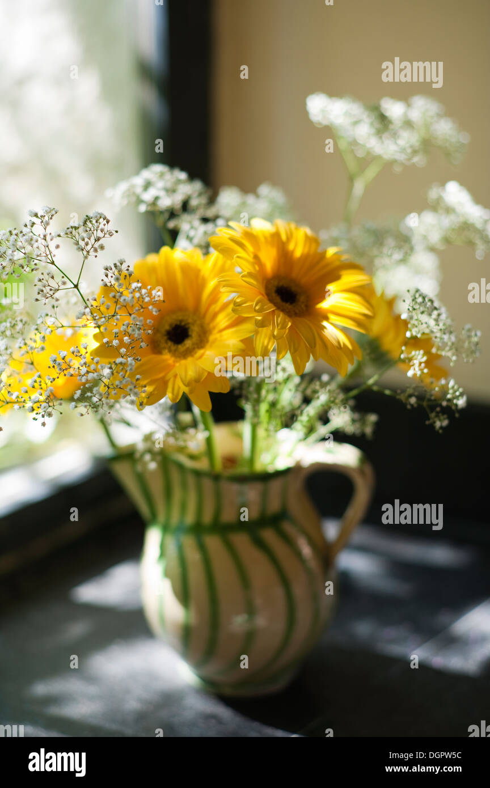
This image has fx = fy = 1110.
1. the pitcher handle, width
Report lengths in centimeters.
5.4
2. how wide would u say the green stem at pixel [208, 438] is
Report lengths in centimeters.
0.6
3. Tell me how far into the scene the yellow gerbera daisy at pixel [295, 291] sits, measured from the camera. Report lengths in centimeters.
59.1
4. How far from the camera would you say the green stem at pixel [208, 438] is, in centimeters?
68.0
